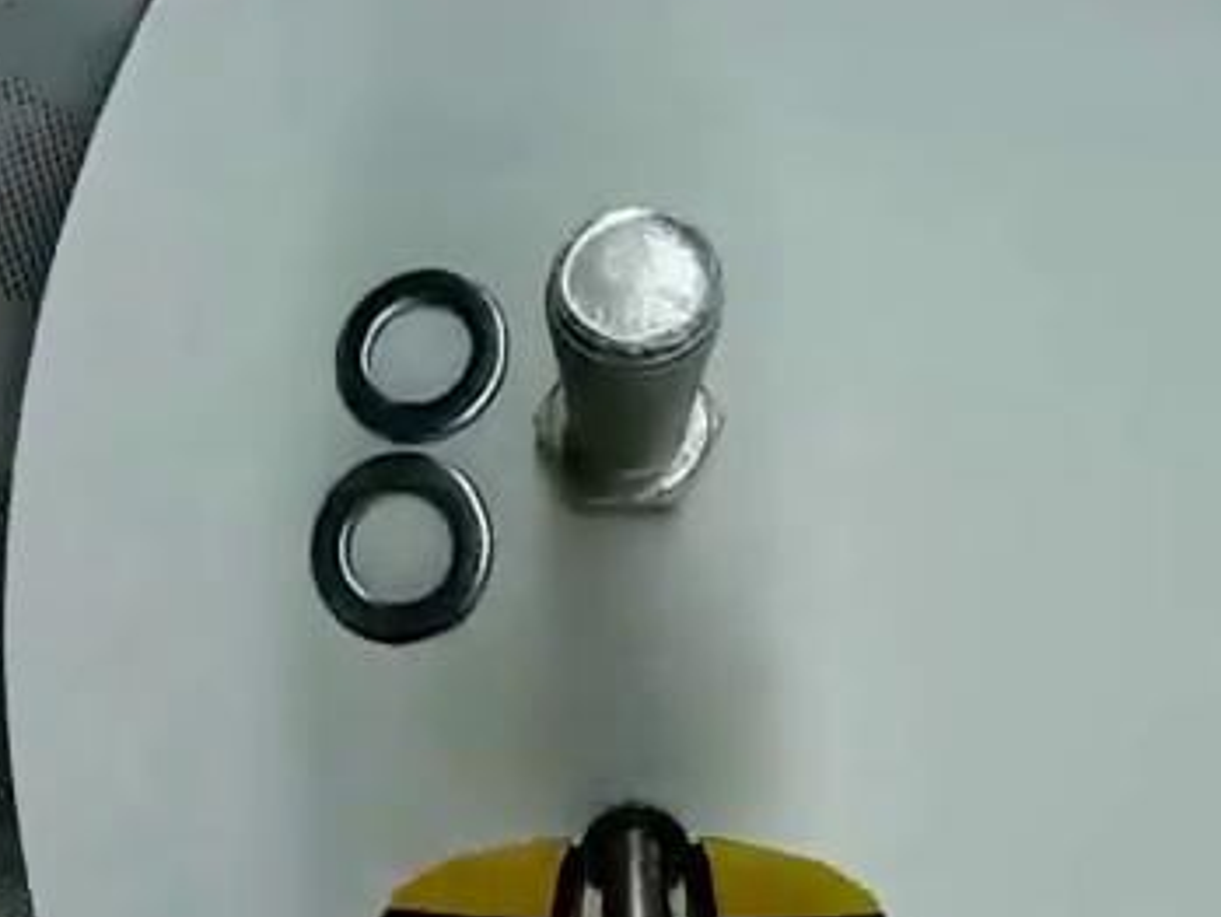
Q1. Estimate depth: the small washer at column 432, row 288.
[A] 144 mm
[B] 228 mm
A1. [A] 144 mm

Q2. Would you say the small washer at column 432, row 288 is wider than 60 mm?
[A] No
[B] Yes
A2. [A] No

